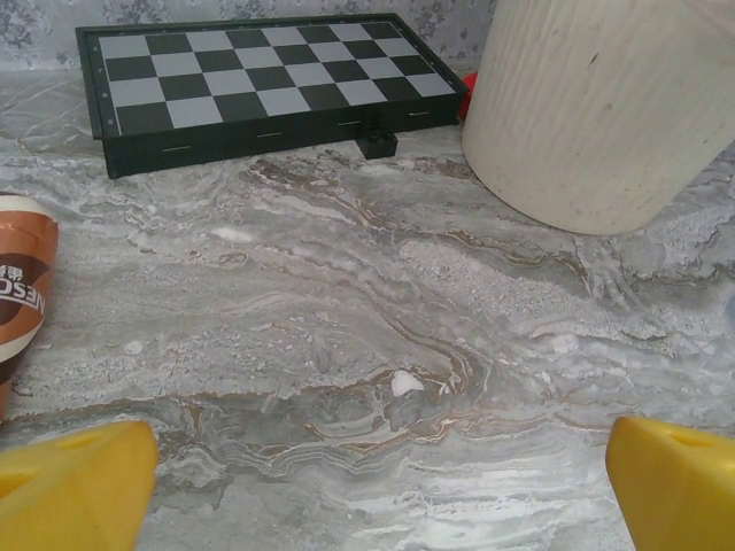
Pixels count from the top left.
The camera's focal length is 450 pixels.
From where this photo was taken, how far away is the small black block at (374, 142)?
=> ~43 cm.
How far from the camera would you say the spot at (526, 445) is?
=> ~29 cm.
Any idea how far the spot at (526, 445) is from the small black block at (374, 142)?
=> ~29 cm.
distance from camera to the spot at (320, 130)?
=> ~43 cm.
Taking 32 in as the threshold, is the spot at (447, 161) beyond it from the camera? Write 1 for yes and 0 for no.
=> 0
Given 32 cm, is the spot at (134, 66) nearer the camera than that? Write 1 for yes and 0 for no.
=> 0
